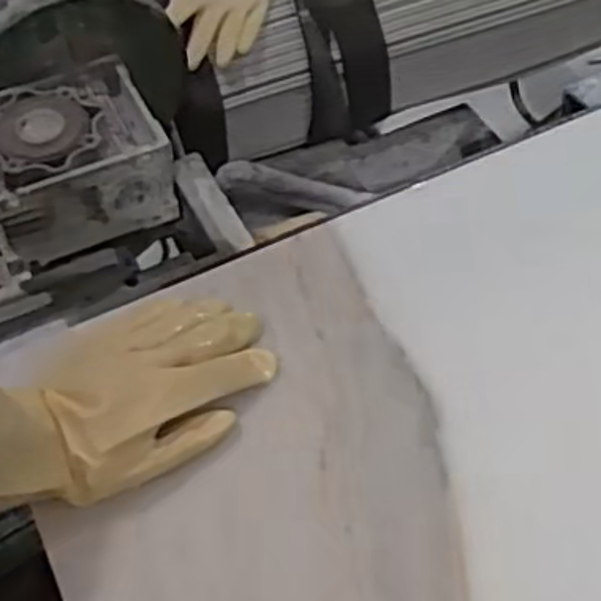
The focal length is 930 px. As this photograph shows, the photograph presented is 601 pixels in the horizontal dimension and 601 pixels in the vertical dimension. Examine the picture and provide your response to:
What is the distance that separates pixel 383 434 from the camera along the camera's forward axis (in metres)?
0.619

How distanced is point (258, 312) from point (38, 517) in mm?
203

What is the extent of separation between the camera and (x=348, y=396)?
63.9 cm

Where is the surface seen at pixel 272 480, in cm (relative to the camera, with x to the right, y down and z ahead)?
(-1.8, 11.4, 59.9)

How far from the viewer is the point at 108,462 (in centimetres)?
56.6

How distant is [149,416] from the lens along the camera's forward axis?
0.576 metres

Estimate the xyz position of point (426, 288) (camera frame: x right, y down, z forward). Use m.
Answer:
(0.090, -0.009, 0.678)

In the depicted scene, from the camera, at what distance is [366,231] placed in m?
0.711

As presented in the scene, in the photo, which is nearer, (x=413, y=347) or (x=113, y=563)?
(x=113, y=563)

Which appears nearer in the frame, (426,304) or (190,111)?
(426,304)

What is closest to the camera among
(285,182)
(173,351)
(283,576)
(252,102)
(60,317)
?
(283,576)

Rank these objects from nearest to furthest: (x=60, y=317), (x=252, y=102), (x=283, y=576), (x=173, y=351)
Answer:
(x=283, y=576), (x=173, y=351), (x=60, y=317), (x=252, y=102)

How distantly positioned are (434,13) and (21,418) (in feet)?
2.199

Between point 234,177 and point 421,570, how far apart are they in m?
0.372

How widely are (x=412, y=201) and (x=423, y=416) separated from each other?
185mm

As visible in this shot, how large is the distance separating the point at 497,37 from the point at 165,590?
2.337ft

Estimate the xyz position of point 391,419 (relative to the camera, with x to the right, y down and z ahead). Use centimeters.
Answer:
(6.0, 7.9, 62.5)

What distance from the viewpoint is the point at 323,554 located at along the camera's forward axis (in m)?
0.569

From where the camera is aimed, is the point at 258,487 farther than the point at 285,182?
No

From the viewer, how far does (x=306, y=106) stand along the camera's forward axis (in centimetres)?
101.3

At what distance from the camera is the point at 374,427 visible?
24.53 inches

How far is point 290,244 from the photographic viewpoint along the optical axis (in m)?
0.707

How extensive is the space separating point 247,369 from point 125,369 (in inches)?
3.25
